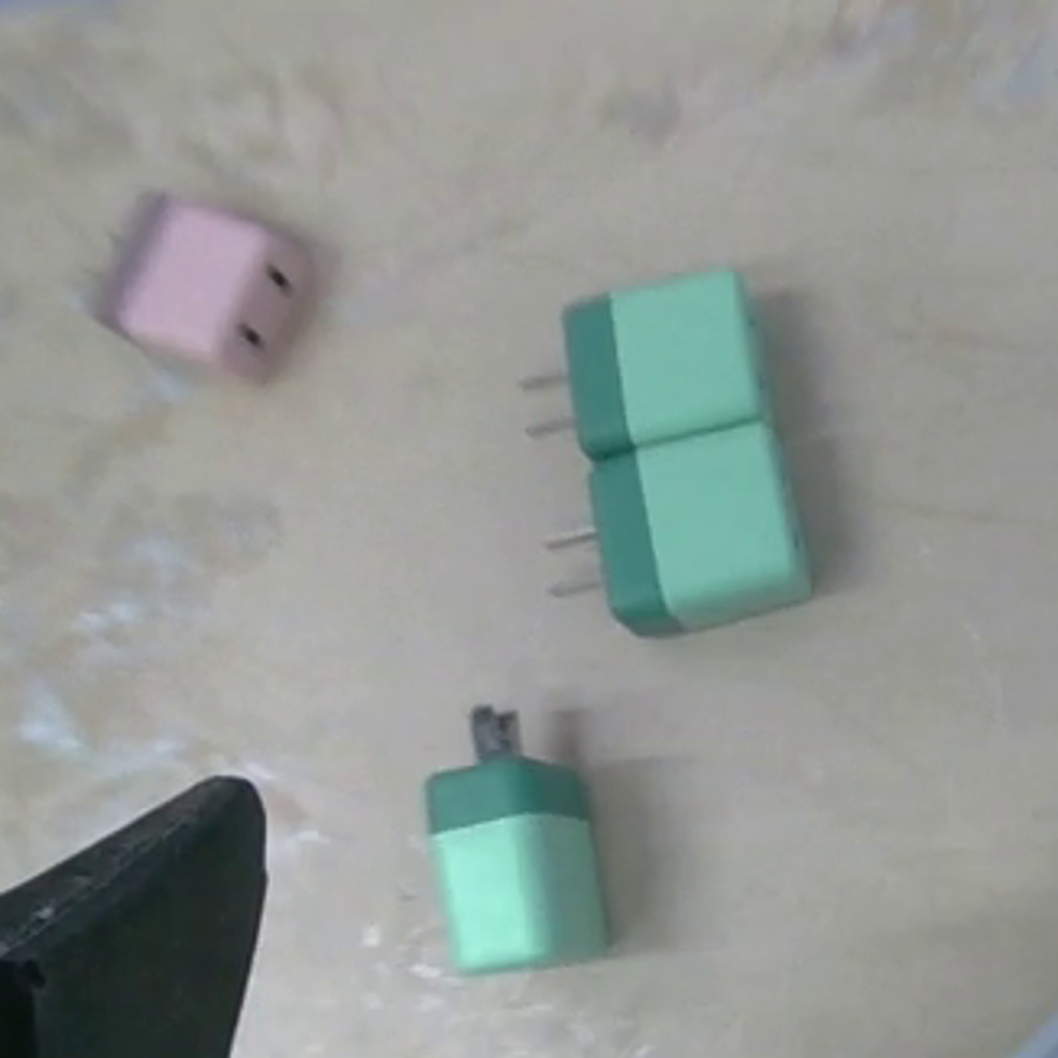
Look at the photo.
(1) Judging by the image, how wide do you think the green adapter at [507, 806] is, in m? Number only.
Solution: 0.037
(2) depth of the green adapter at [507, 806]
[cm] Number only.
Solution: 30.9
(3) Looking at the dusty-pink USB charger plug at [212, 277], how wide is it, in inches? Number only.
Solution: 2.0
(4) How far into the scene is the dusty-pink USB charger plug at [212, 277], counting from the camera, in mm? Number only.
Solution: 380
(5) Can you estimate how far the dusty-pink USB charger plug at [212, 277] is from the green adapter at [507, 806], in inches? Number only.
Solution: 7.0
